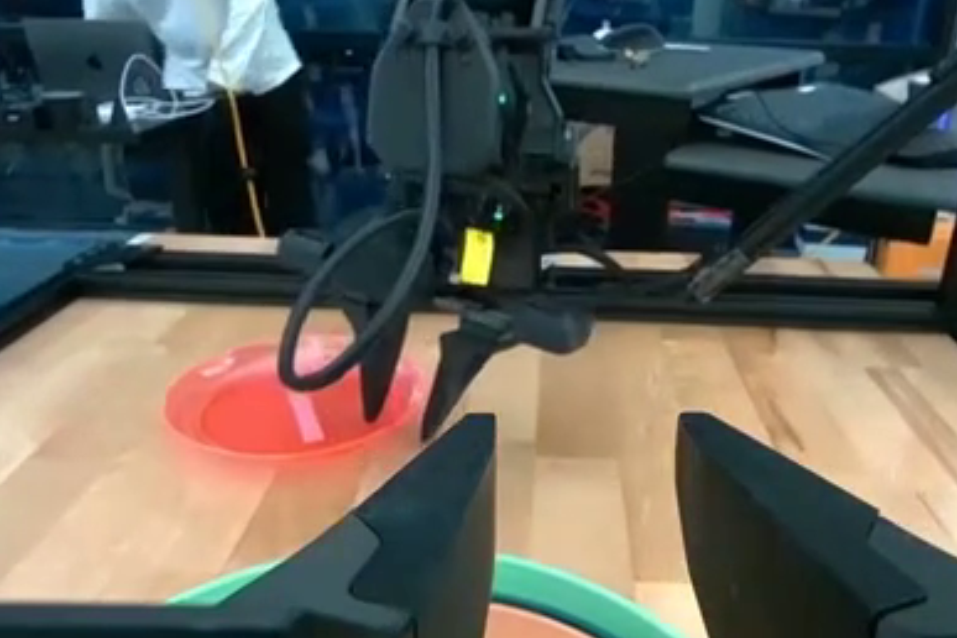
how to center the jaws on the light green plate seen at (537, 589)? left or right, up or down, how much
A. 0 in left; 5 in up B. 0 in left; 5 in down
Answer: B.
How far into the scene is the light green plate, counting from the camera?
A. 6 in B. 3 in C. 11 in D. 22 in
Answer: C.
